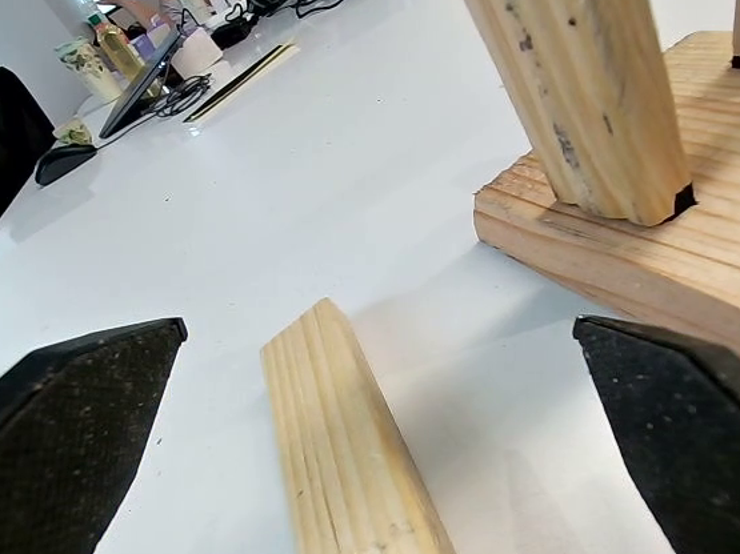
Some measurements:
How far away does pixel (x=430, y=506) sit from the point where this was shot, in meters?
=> ~0.112 meters.
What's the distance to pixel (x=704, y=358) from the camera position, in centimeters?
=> ~6.1 centimeters.
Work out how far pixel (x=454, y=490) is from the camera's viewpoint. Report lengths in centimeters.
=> ~11.9 centimeters.
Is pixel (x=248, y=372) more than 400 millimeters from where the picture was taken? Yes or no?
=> No.
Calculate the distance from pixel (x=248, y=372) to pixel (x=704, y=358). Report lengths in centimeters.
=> ~17.1 centimeters.
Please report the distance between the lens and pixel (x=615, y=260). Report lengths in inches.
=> ~4.9 inches.
